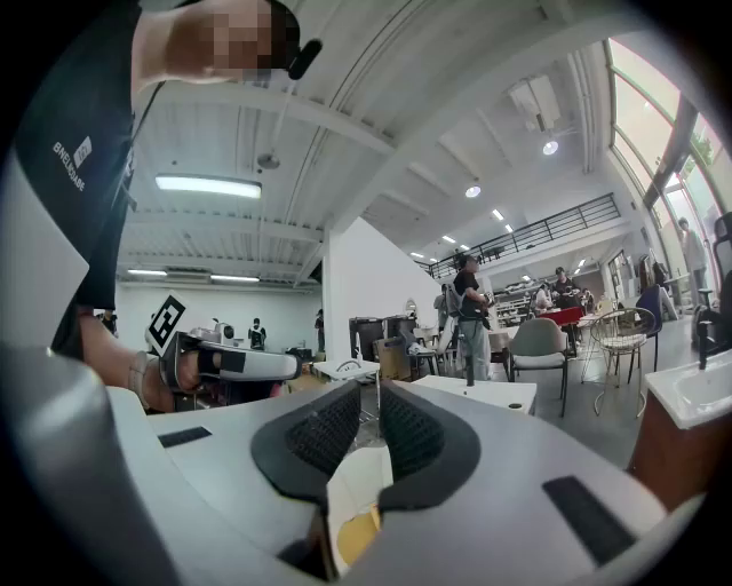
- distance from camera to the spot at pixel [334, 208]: 2.479 m.
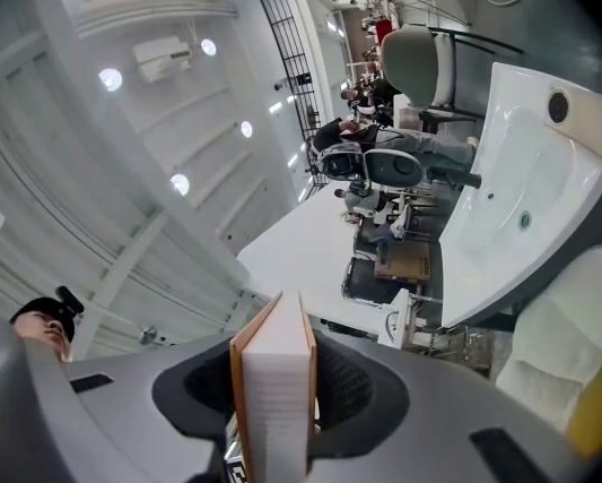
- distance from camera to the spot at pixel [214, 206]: 4.312 m.
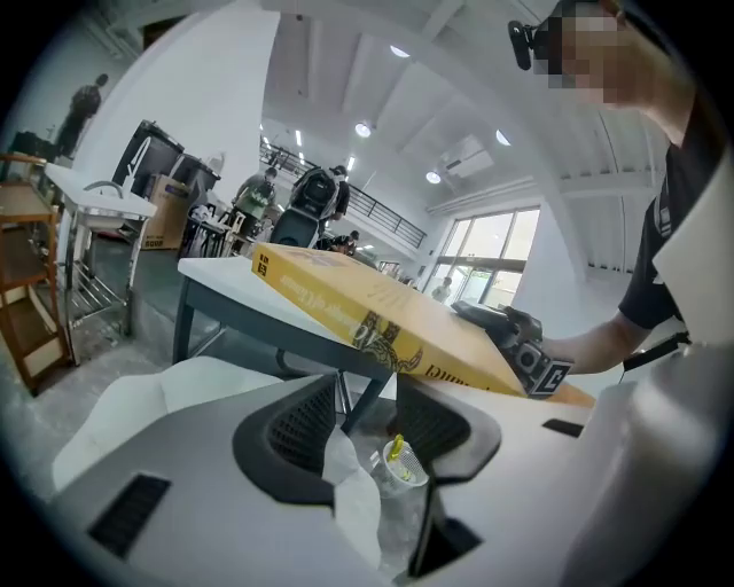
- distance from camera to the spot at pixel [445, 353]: 0.092 m.
